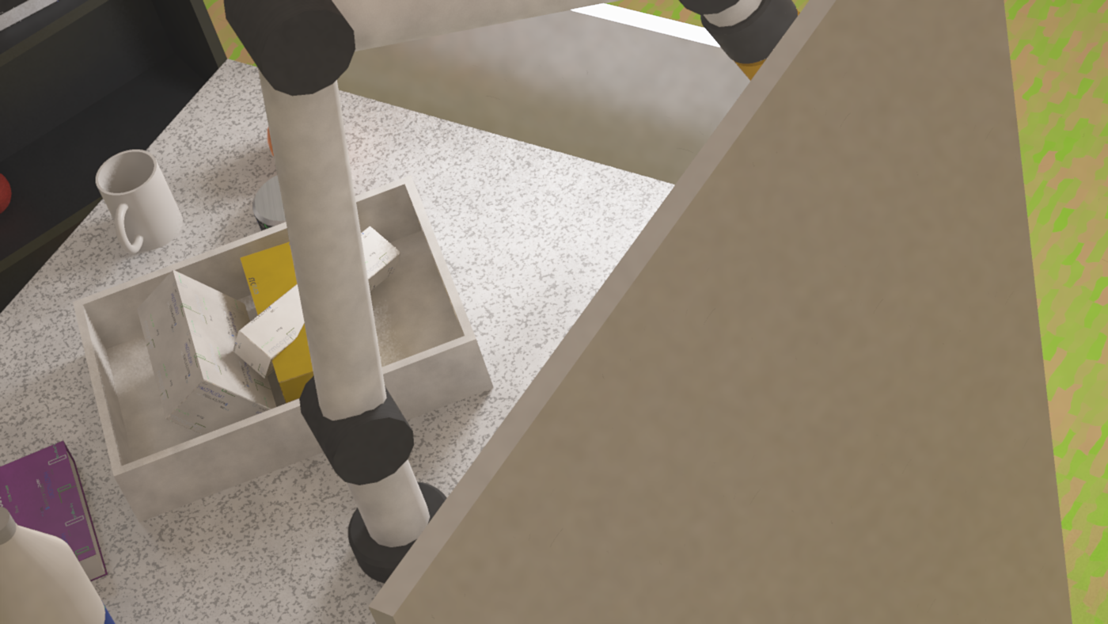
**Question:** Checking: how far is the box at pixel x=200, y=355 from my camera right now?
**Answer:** It's about 2.48 meters away.

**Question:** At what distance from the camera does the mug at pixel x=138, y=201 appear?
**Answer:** Depth: 2.71 meters.

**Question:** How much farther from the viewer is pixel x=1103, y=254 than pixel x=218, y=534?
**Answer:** by 0.97 meters

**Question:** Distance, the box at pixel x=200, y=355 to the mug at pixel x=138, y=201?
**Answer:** Roughly 0.30 meters in a straight line.

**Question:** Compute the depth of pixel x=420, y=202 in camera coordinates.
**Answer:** Roughly 2.61 meters from the viewpoint.

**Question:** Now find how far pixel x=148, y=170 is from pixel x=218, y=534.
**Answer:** They're about 0.49 meters apart.

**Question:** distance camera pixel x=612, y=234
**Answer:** Roughly 2.63 meters.

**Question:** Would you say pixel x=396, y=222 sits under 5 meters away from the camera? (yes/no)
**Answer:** Yes

